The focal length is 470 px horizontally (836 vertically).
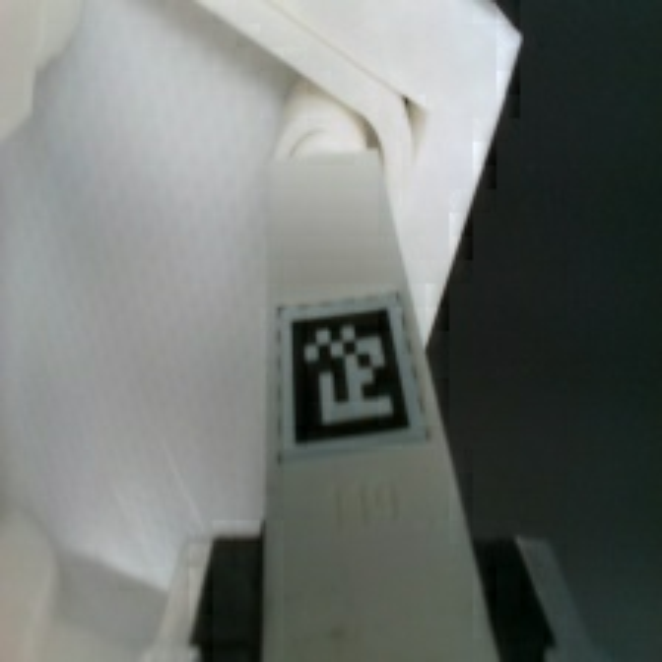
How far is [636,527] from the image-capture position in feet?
0.77

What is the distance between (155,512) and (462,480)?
5.83 inches

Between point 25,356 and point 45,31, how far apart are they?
96mm

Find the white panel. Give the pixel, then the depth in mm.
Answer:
[119, 326], 196 mm

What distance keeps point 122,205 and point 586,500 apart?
223 mm

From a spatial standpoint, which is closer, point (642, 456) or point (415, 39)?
point (415, 39)

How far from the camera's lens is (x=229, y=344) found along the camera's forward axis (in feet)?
0.65

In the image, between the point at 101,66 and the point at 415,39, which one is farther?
the point at 101,66

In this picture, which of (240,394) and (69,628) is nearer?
(240,394)

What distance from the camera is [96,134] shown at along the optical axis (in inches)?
6.80

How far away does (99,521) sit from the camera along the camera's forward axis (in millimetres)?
227

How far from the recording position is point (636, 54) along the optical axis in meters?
0.17

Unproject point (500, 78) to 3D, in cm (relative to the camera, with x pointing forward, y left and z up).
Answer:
(14.0, -4.9, 4.2)

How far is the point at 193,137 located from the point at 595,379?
0.18 m

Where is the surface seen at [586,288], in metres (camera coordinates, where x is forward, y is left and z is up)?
(0.194, -0.104, 0.009)

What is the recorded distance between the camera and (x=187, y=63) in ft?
0.54

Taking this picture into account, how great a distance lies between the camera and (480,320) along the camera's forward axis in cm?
19.9

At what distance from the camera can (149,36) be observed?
16.2 cm
